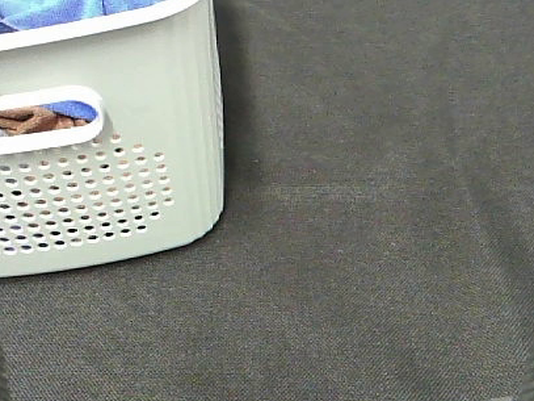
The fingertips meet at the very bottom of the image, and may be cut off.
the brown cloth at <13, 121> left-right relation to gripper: Left
